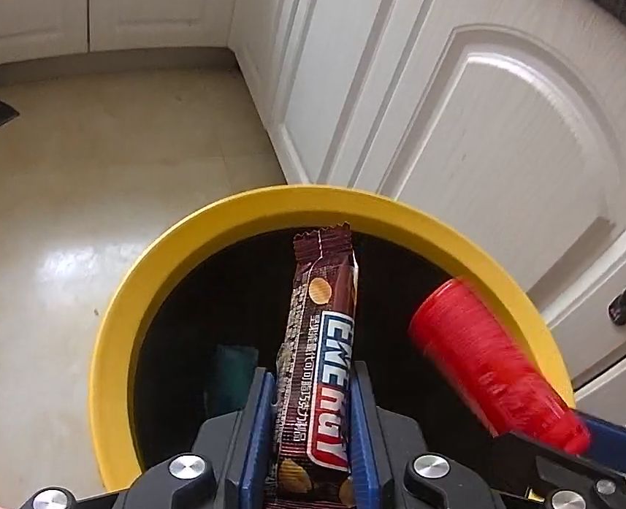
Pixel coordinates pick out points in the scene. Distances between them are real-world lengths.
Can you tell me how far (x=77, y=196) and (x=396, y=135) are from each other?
715 mm

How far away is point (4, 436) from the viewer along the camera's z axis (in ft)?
1.78

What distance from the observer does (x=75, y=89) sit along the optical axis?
1.12 m

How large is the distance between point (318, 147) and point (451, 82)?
352mm

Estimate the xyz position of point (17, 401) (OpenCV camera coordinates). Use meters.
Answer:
(-0.479, 0.232, 0.585)

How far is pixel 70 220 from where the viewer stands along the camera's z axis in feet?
2.77

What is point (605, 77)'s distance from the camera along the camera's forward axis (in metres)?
0.26

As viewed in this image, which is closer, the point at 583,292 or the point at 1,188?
the point at 583,292

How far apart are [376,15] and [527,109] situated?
28.6cm

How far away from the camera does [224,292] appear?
0.932ft

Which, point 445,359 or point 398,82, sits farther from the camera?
point 398,82

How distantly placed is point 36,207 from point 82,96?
0.44 metres

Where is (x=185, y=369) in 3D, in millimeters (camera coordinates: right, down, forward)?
(-86, 77, 287)

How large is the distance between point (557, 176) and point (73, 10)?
1222 mm

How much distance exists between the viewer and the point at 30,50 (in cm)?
99.7

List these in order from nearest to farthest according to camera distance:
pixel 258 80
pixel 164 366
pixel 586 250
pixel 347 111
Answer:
1. pixel 164 366
2. pixel 586 250
3. pixel 347 111
4. pixel 258 80

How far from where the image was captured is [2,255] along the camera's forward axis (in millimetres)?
745

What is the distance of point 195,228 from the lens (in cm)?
24.5

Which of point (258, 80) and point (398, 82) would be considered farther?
point (258, 80)

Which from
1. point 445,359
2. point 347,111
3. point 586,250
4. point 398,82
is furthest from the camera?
point 347,111

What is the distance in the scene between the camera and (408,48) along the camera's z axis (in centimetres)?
47.9

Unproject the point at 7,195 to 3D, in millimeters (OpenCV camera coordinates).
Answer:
(-682, -141, 836)

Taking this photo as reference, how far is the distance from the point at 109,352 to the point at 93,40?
4.004 feet
